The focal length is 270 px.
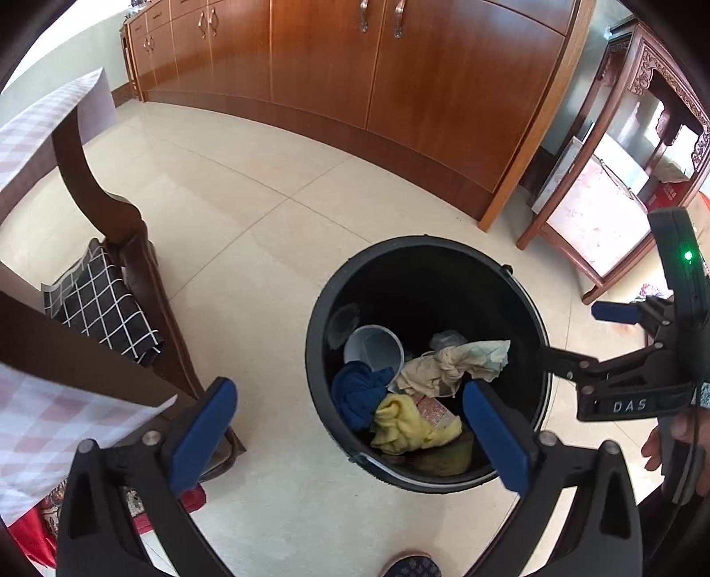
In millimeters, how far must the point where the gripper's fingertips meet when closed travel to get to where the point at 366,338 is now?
242

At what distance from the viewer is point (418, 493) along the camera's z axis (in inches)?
13.88

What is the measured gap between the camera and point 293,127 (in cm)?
78.0

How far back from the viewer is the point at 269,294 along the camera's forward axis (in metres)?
0.500

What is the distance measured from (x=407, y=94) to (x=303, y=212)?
39.2 centimetres

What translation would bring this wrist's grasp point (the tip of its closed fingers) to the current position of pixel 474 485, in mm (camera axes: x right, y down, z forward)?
(99, 106, 27)

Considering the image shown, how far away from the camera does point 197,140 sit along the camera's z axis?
777 millimetres

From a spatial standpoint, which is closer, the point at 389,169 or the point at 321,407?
the point at 321,407

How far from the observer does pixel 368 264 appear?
255 millimetres

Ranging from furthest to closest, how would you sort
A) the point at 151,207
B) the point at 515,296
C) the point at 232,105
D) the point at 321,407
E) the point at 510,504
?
1. the point at 232,105
2. the point at 151,207
3. the point at 510,504
4. the point at 515,296
5. the point at 321,407

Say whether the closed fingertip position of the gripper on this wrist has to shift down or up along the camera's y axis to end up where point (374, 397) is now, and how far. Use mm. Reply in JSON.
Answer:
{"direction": "down", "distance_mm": 79}

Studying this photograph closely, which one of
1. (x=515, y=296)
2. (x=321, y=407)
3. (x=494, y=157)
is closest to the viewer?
(x=321, y=407)

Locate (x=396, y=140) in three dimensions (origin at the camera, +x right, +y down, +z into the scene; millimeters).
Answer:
(131, -430, 622)

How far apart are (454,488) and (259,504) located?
0.325 metres

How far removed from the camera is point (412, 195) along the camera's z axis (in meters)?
0.680

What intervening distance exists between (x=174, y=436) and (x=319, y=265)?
0.492 m

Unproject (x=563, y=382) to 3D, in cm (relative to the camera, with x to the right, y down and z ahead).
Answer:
(50.2, 18.5, 45.9)

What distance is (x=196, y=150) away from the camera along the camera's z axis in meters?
0.741

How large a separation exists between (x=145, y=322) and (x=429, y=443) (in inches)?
17.23

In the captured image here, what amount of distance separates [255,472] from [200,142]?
40.96 inches

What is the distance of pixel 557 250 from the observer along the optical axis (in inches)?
26.18

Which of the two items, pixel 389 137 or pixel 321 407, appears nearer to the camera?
pixel 321 407

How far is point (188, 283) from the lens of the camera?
495 millimetres

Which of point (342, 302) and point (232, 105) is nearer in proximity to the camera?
point (342, 302)

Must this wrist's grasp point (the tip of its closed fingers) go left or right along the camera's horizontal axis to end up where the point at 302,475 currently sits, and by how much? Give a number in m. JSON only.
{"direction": "left", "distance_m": 0.068}

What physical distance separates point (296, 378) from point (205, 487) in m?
0.254

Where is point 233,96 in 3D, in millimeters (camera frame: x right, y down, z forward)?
(-455, -828, 788)
